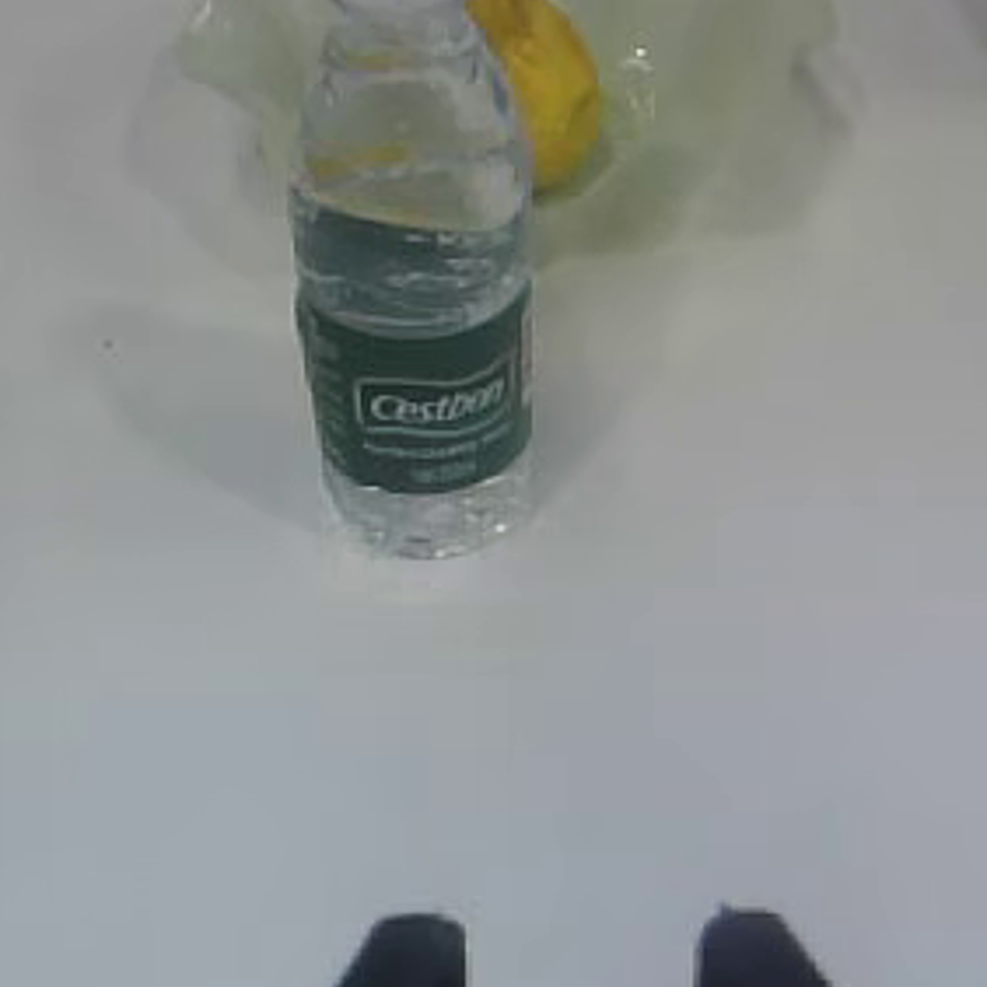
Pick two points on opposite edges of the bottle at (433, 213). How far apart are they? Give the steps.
Actual size ≈ 5.7 cm
Endpoints: (292, 213), (526, 213)
Apparent size = 526 − 292 = 234 px
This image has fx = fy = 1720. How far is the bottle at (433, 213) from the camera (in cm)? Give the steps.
Depth = focal length × actual size ÷ apparent size = 1720 × 5.7 ÷ 234 = 41.9 cm
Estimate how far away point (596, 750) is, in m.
0.437
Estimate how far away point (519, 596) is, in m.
0.473
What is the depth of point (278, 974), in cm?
39.5
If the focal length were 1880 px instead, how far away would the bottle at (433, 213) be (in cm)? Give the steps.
Depth = focal length × actual size ÷ apparent size = 1880 × 5.7 ÷ 234 = 45.8 cm
